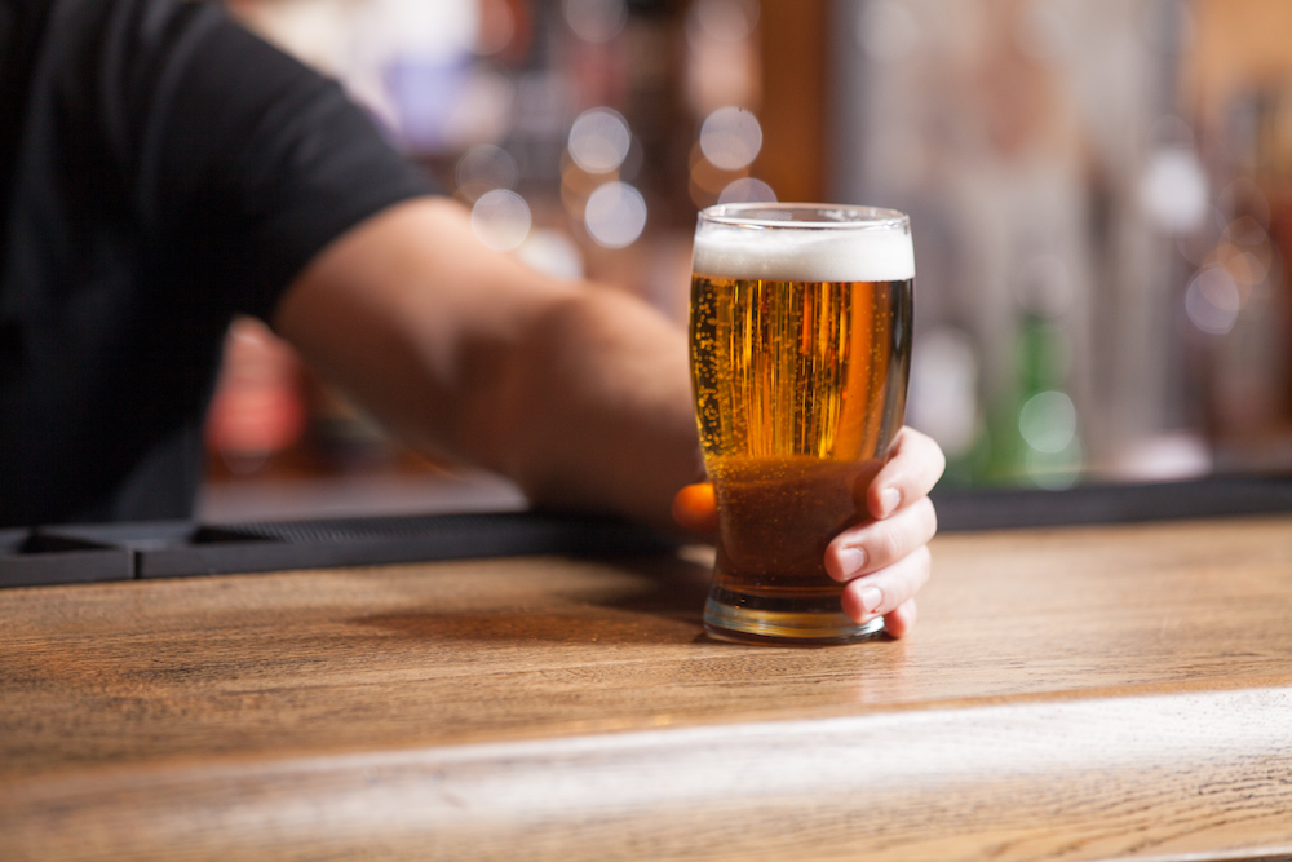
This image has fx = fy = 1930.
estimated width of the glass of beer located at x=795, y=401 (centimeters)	7.4
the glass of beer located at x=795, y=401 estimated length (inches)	6.0
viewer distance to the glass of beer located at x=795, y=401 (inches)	26.3
